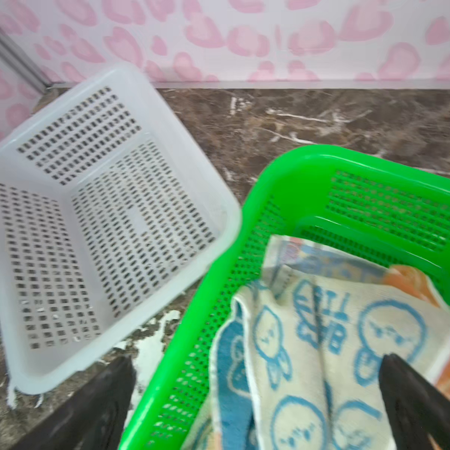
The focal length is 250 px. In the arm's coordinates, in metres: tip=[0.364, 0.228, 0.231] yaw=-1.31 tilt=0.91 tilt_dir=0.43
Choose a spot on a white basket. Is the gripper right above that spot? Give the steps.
White basket: pixel (110, 207)
Spot straight below the gripper: (286, 356)
Error right in the picture: about -0.291 m
Error up in the picture: about 0.209 m
Picture right, in the arm's axes = (cos(yaw), sin(yaw)) = (cos(-1.31), sin(-1.31)) = (0.258, -0.966)
Picture up, in the arm's axes = (-sin(yaw), cos(yaw)) = (0.966, 0.258)
Move = error right * picture right + error up * picture up = -0.291 * (0.258, -0.966) + 0.209 * (0.966, 0.258) = (0.127, 0.335) m
Goal = tip + move = (0.364, 0.228) + (0.127, 0.335) = (0.491, 0.563) m
Distance to move = sqrt(0.127^2 + 0.335^2) = 0.358 m
Lined up (within 0.02 m)? 0.358 >= 0.02, so no
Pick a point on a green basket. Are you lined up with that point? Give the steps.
Green basket: pixel (333, 195)
Spot straight below the gripper: (286, 356)
Error right in the picture: about 0.062 m
Error up in the picture: about 0.163 m
Picture right, in the arm's axes = (cos(yaw), sin(yaw)) = (cos(-1.31), sin(-1.31)) = (0.258, -0.966)
Picture up, in the arm's axes = (-sin(yaw), cos(yaw)) = (0.966, 0.258)
Move = error right * picture right + error up * picture up = 0.062 * (0.258, -0.966) + 0.163 * (0.966, 0.258) = (0.173, -0.018) m
Goal = tip + move = (0.364, 0.228) + (0.173, -0.018) = (0.537, 0.210) m
Distance to move = sqrt(0.173^2 + (-0.018)^2) = 0.174 m
Lined up (within 0.02 m)? 0.174 >= 0.02, so no
